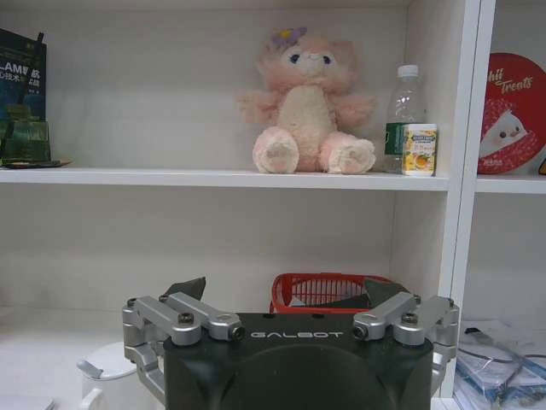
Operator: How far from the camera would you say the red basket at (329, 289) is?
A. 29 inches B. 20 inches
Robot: A
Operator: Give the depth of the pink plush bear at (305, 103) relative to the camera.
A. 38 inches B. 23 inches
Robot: B
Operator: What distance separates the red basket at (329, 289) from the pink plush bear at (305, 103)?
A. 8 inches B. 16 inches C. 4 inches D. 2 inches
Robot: B
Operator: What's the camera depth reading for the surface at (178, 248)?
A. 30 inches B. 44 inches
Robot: A
